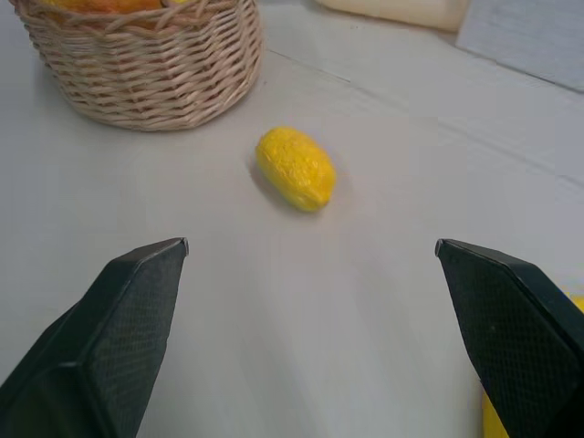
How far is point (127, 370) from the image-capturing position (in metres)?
0.065

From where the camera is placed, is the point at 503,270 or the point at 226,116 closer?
the point at 503,270

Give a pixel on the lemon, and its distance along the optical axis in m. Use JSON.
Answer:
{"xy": [295, 167], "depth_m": 0.250}

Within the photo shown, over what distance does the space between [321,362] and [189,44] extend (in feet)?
0.776

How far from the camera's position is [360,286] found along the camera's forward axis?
239 millimetres

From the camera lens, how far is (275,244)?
26.0 centimetres

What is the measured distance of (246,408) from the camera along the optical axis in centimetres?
19.7

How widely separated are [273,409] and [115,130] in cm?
27.2

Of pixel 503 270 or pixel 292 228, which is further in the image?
pixel 292 228

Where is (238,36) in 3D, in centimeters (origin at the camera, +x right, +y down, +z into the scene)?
(-3.8, -14.6, 28.5)

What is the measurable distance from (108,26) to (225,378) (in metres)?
0.235

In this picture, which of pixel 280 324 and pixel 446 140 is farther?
pixel 446 140

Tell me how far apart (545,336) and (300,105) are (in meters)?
0.325

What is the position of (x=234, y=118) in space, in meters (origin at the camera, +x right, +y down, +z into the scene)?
(-0.050, -0.095, 0.340)

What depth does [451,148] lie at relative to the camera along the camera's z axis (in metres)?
0.328

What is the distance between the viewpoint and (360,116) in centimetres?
35.0

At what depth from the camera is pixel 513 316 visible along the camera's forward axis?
0.069 m

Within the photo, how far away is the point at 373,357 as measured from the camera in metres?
0.212
